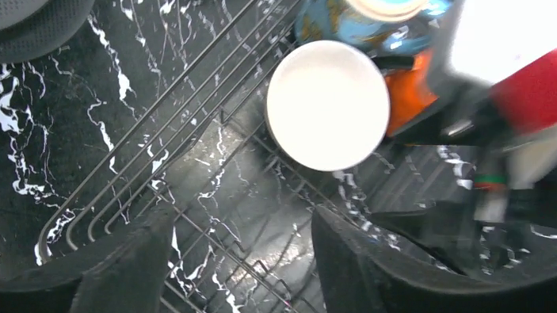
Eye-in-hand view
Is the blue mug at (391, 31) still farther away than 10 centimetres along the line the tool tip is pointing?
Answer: Yes.
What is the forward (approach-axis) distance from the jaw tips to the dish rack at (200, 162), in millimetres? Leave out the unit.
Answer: 163
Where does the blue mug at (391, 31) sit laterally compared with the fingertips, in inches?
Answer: right by 4.8
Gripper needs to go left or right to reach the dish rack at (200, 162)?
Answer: left
